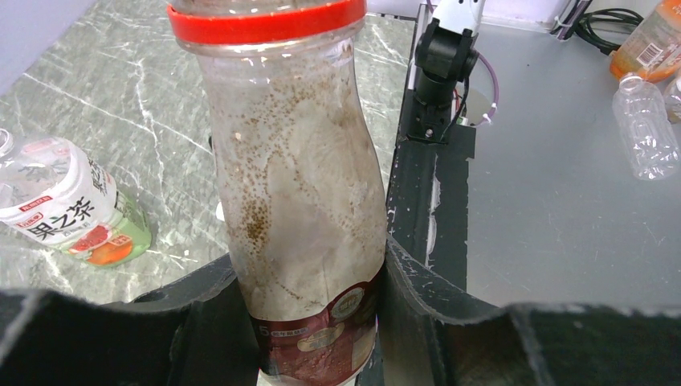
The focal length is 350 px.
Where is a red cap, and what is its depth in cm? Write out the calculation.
Position in the image: (277, 26)
Edges: (171, 25), (358, 20)
Apparent span = √((358 - 171)² + (25 - 20)²) = 187 px
Physical span ≈ 3.6 cm
Depth = focal length × physical span / apparent span = 350 × 3.6 / 187 = 6.7 cm
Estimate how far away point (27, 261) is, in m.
0.461
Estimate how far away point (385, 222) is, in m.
0.107
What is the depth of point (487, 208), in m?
0.508
